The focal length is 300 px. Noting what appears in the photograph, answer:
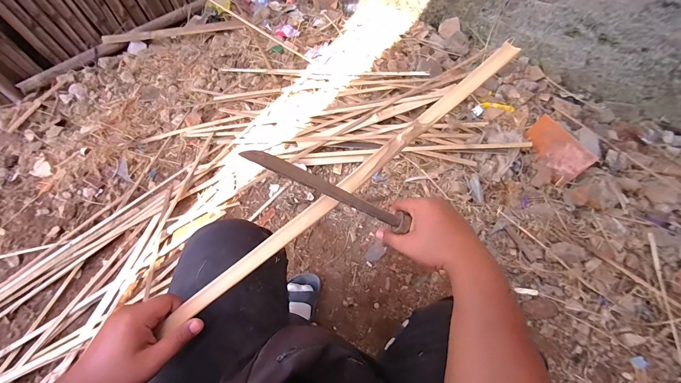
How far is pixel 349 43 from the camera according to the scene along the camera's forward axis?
1287 mm

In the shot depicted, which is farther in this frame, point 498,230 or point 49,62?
point 49,62

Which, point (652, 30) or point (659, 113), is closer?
point (652, 30)

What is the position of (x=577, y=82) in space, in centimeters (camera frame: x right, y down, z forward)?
(87.6, -40.4, 112.1)

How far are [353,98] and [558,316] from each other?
0.893 meters

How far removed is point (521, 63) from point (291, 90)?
892mm

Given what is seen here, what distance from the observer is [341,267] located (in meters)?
0.870

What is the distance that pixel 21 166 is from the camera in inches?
42.62

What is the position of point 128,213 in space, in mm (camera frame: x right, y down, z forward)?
(-681, 71, 971)

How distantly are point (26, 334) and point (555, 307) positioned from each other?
4.616ft

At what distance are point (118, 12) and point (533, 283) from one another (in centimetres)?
182.0

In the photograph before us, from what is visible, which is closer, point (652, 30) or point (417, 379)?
point (417, 379)

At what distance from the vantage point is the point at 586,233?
0.844 metres

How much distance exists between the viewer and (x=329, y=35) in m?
1.335

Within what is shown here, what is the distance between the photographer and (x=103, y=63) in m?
1.272

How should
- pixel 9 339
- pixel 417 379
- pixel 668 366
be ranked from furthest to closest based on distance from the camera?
pixel 9 339
pixel 668 366
pixel 417 379

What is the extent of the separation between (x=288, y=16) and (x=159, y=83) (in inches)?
25.17

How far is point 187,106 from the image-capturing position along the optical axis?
1178mm

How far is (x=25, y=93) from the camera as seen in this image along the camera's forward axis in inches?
45.77

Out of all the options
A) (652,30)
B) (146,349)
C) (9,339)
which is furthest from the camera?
(652,30)

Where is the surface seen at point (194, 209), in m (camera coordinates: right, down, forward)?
(-0.477, 0.058, 0.986)

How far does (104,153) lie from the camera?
1066mm

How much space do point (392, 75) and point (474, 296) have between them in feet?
3.211
